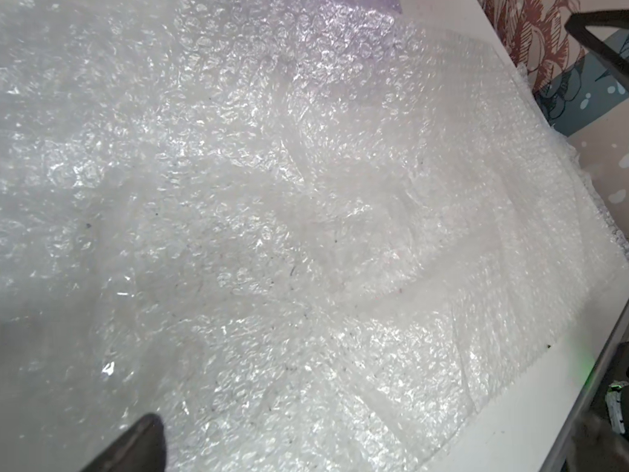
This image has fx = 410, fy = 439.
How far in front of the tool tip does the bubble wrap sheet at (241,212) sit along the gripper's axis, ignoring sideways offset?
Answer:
About 15.4 cm.
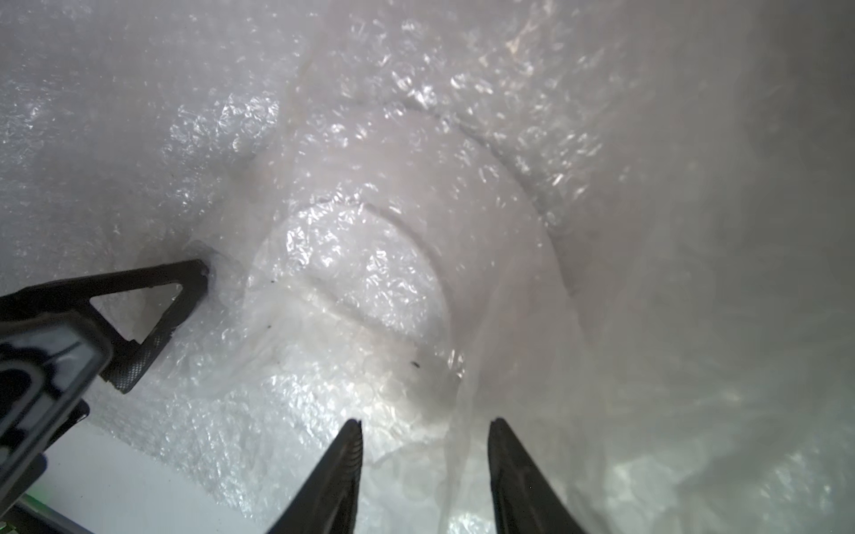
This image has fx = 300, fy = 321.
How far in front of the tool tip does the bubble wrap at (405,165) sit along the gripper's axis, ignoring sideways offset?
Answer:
About 6.9 cm.
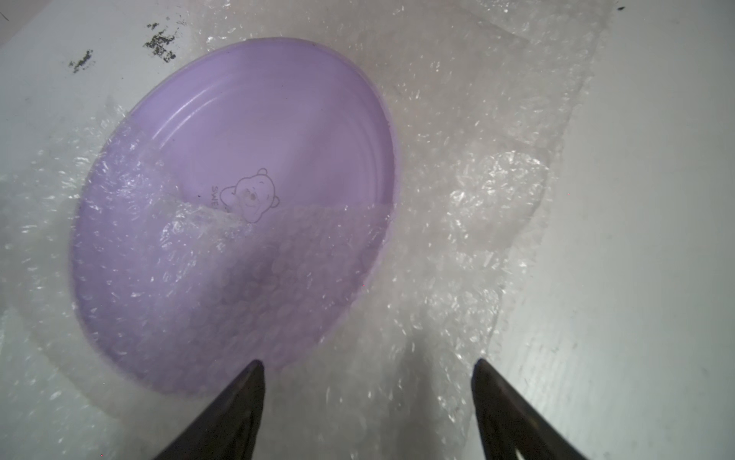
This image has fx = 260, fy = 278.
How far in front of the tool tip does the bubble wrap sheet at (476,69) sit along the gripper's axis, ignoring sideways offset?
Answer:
About 13.4 cm.
